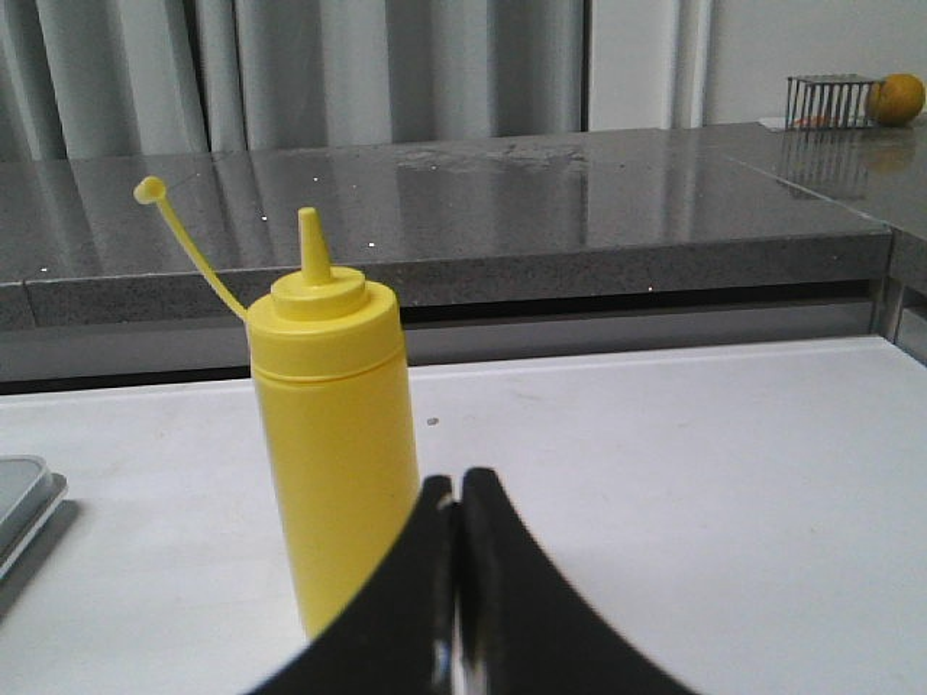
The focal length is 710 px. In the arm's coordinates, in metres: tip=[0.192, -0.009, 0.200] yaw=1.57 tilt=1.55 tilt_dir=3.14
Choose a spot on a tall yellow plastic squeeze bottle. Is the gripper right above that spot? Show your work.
Tall yellow plastic squeeze bottle: pixel (329, 372)
Where the gripper would land: below the image
Offset right in the image: about -0.055 m
Offset up in the image: about 0.149 m
Image right, in the arm's axes = (cos(yaw), sin(yaw)) = (cos(1.57), sin(1.57)) = (0.001, 1.000)
Image up, in the arm's axes = (-sin(yaw), cos(yaw)) = (-1.000, 0.001)
Move = offset right * image right + offset up * image up = -0.055 * (0.001, 1.000) + 0.149 * (-1.000, 0.001) = (-0.149, -0.055) m
Target = tip + move = (0.192, -0.009) + (-0.149, -0.055) = (0.043, -0.064) m
Distance to move = sqrt((-0.149)^2 + (-0.055)^2) = 0.159 m
Lined up (within 0.02 m)? 0.159 >= 0.02, so no
